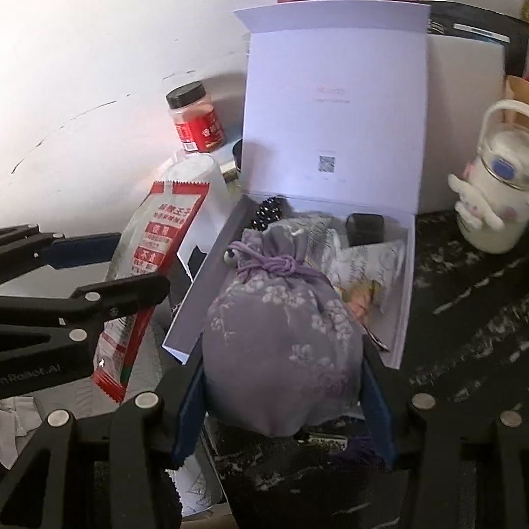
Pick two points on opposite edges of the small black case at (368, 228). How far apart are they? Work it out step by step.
Actual span ≈ 4.7 cm
Edges: (345, 230), (384, 228)
Span in pixels = √((384 - 345)² + (230 - 228)²) = 39 px
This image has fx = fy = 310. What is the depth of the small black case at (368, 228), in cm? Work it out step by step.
Depth = focal length · actual span / span in pixels = 310 · 4.7 / 39 = 37.4 cm
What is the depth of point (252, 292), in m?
0.101
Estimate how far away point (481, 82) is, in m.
0.289
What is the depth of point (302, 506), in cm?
22.9
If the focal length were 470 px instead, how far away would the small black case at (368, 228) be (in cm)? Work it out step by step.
Depth = focal length · actual span / span in pixels = 470 · 4.7 / 39 = 56.6 cm
